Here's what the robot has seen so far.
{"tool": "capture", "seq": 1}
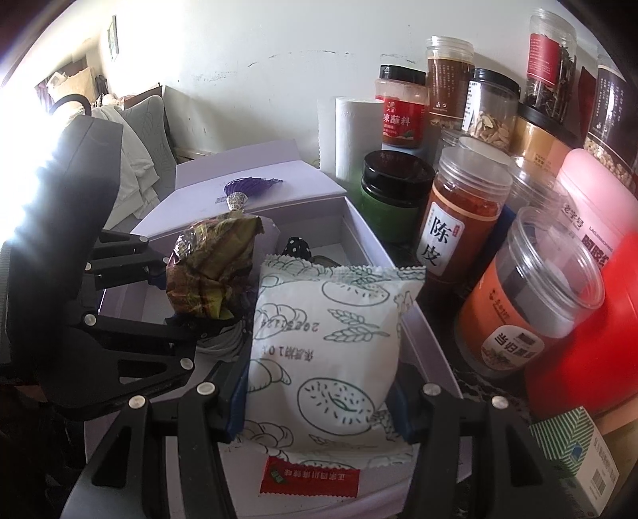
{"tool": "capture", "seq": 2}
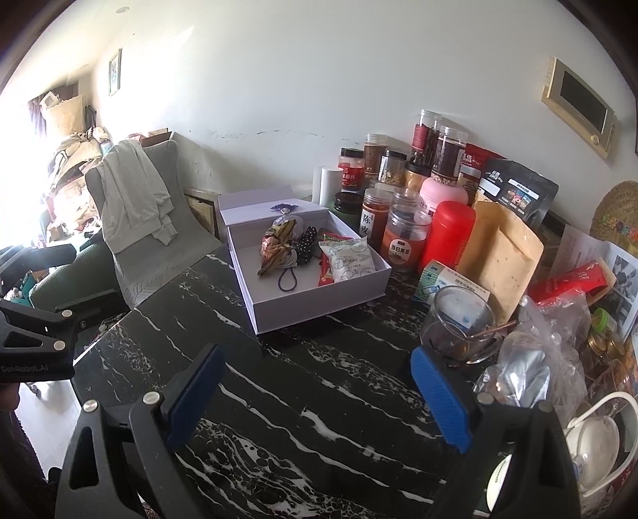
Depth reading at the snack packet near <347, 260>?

approximately 0.385 meters

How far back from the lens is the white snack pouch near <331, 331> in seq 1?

approximately 0.086 meters

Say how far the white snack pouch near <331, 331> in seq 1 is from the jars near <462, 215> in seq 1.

approximately 0.131 meters

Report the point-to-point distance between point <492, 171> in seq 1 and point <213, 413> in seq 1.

approximately 0.216 meters

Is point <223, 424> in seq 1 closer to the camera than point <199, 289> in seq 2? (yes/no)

yes

